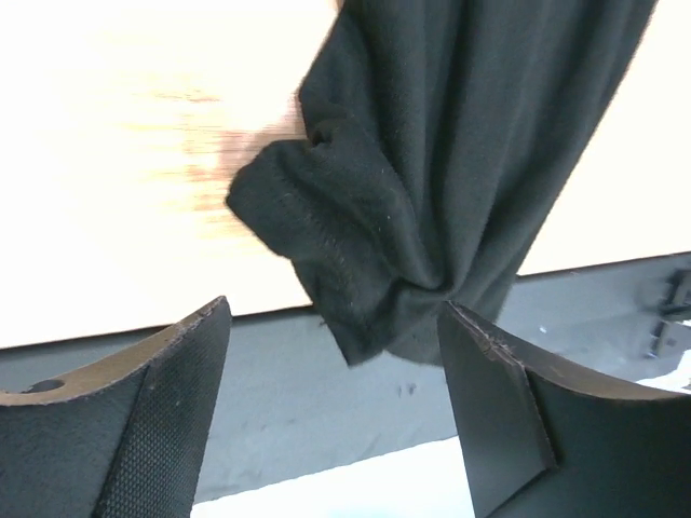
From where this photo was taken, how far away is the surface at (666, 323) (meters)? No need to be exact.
About 0.31 m
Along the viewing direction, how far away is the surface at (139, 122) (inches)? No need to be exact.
About 6 in
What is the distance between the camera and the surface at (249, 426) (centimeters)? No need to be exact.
About 21 cm
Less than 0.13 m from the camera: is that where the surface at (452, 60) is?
No
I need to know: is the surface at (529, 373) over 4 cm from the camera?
Yes
